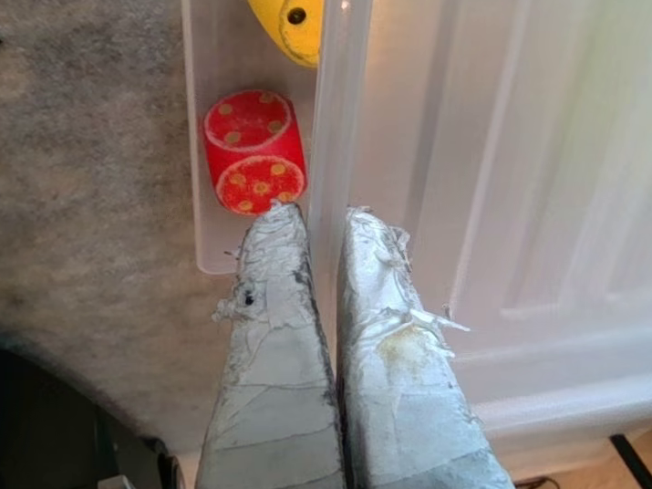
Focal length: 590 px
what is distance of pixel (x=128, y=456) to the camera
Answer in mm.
562mm

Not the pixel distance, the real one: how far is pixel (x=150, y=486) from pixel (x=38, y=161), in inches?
16.1in

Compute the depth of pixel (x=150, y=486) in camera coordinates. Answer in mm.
596mm

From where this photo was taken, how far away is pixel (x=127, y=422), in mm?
633mm

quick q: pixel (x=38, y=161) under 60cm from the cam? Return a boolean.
true

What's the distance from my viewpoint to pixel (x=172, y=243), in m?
0.407m

